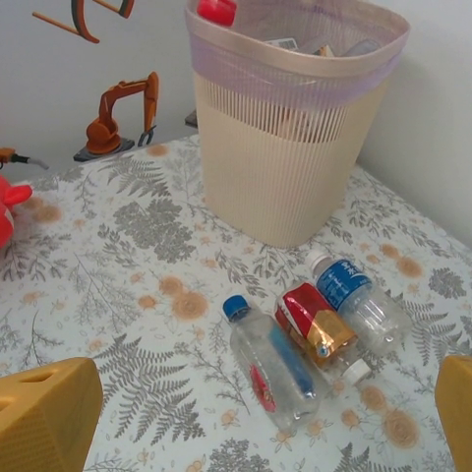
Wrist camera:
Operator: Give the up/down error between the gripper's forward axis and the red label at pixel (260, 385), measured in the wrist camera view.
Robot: 25.2cm down
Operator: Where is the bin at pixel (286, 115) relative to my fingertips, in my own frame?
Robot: 2.2cm right / 0.0cm up / 38.1cm forward
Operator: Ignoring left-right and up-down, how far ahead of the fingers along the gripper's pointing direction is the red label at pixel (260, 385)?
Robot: 22.8cm
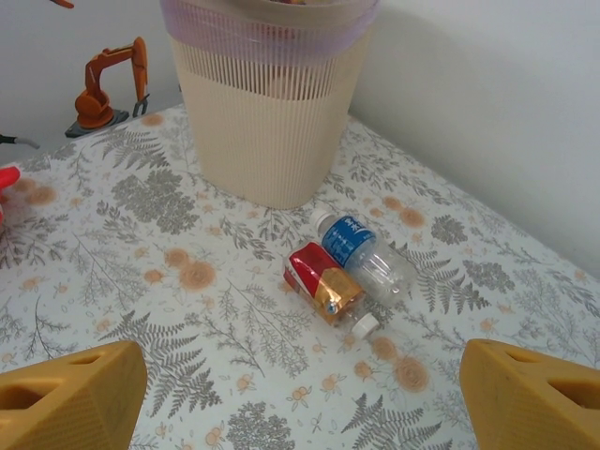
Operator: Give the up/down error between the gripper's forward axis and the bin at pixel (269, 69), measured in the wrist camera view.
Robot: 4.6cm up
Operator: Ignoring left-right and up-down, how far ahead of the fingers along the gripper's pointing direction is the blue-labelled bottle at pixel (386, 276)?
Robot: 32.8cm
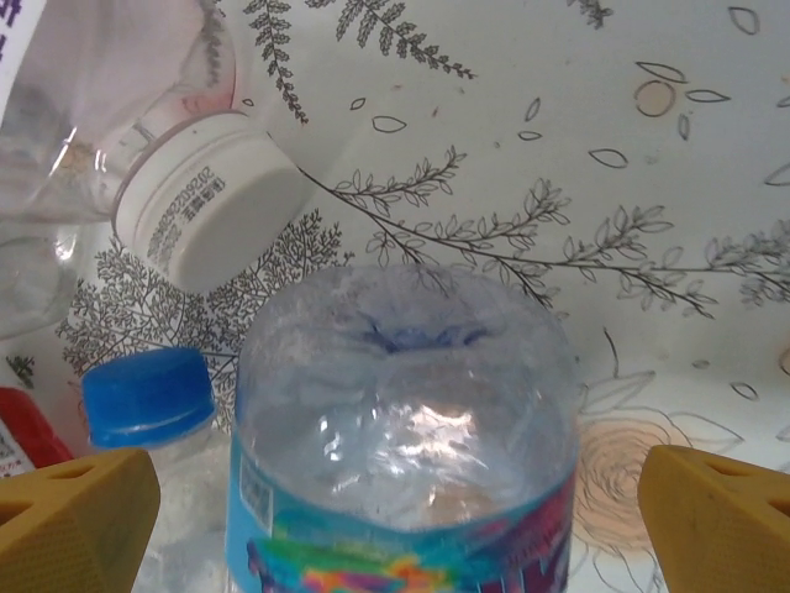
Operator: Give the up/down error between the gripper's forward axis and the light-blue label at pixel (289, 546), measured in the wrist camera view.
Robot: 0.9cm down
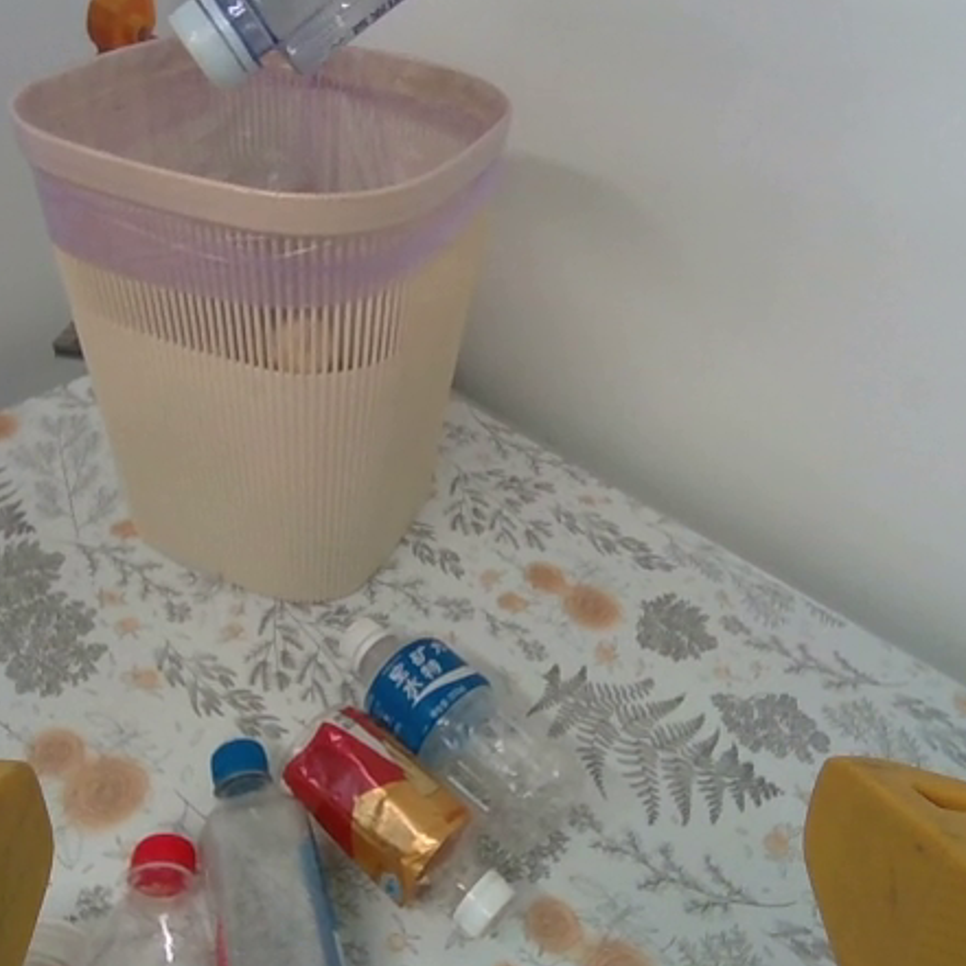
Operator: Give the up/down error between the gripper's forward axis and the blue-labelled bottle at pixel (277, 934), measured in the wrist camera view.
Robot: 28.0cm down
